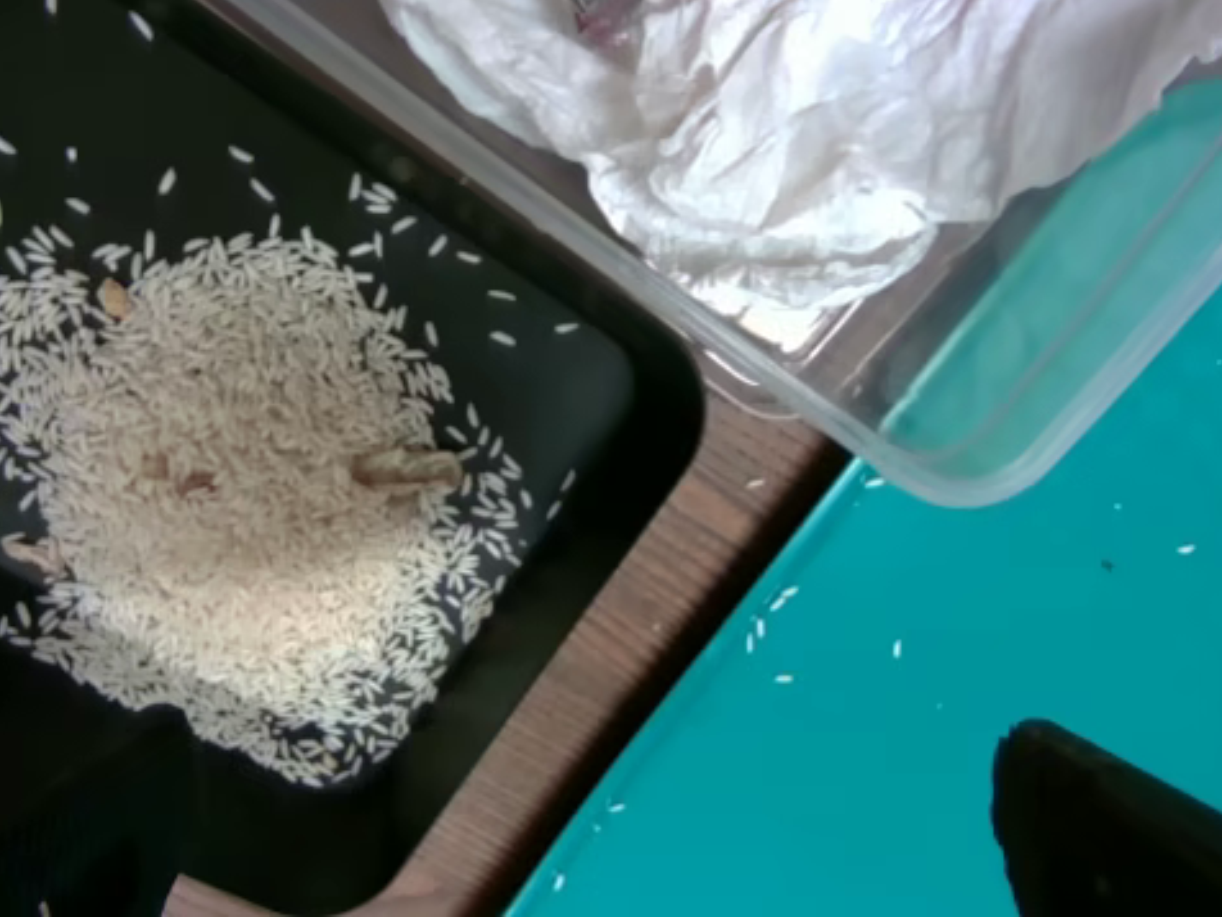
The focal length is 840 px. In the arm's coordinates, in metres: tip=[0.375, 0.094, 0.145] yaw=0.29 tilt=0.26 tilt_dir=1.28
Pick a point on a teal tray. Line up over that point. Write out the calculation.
Teal tray: pixel (1171, 604)
Where the gripper would land: (522, 452)
Gap right in the image: about 0.221 m
Gap up in the image: about -0.059 m
Image right, in the arm's axes = (cos(yaw), sin(yaw)) = (cos(0.29), sin(0.29)) = (0.958, 0.286)
Image up, in the arm's axes = (-sin(yaw), cos(yaw)) = (-0.286, 0.958)
Move = gap right * image right + gap up * image up = 0.221 * (0.958, 0.286) + (-0.059) * (-0.286, 0.958) = (0.229, 0.007) m
Target = tip + move = (0.375, 0.094) + (0.229, 0.007) = (0.604, 0.101) m
Distance to move = sqrt(0.229^2 + 0.007^2) = 0.229 m
Lined up before the move (within 0.02 m)? 0.229 >= 0.02, so no
